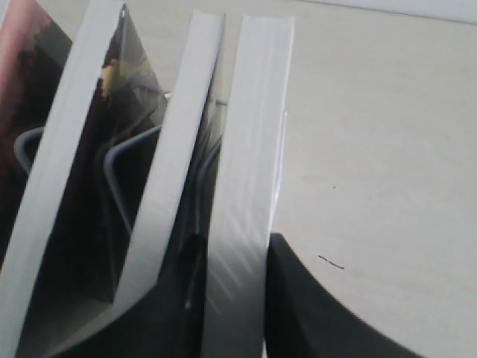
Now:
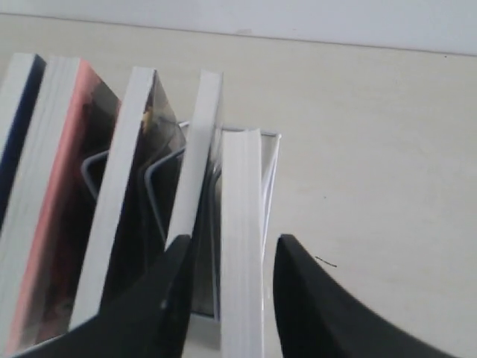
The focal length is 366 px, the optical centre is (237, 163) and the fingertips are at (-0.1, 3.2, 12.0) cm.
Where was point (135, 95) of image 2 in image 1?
[91, 39]
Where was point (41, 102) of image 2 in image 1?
out of view
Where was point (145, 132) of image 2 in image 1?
[106, 96]
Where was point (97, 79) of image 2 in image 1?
[44, 16]
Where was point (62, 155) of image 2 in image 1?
out of view
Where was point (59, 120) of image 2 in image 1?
out of view
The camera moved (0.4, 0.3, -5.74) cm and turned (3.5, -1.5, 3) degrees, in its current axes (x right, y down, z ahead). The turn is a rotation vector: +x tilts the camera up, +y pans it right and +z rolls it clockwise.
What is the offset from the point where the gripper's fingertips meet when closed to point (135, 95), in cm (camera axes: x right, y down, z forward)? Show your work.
In image 1: (91, 39)
Lens distortion: small
Without the rotation = (91, 39) rotated by (-3.5, 1.5, -3) degrees = (99, 72)
Parallax in x = 99 − 135 = -36 px
Pixels from centre = 99 − 237 = -138 px
Depth = (focal length × move right − pixels from centre × move ahead) ÷ parallax = (366 × 0.4 − (-138) × (-5.74)) ÷ (-36) = (146.4 − 792.12) ÷ (-36) = -645.72 ÷ (-36) = 17.9 cm
Right of the camera = (x − centre x) × depth ÷ focal length = (135 − 237) × 17.9 ÷ 366 = -5.0 cm
Down from the camera = (y − centre y) × depth ÷ focal length = (95 − 163) × 17.9 ÷ 366 = -3.3 cm
From the fingertips = (right, down, depth) − fingertips = (-5.0, -3.3, 17.9) − (-0.1, 3.2, 12.0) = (-4.9, -6.5, 5.9) cm
Would closing now pinch that exact spot? no
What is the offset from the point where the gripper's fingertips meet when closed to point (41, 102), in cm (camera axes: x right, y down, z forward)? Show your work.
In image 1: out of view, so can't triangulate
Depth by eye ≈ 18.6 cm
Right of the camera ≈ -9.8 cm
Down from the camera ≈ -3.1 cm
From the fingertips = (right, down, depth) − fingertips = (-9.8, -3.1, 18.6) − (-0.1, 3.2, 12.0) = (-9.7, -6.3, 6.6) cm
Would closing now pinch that exact spot? no
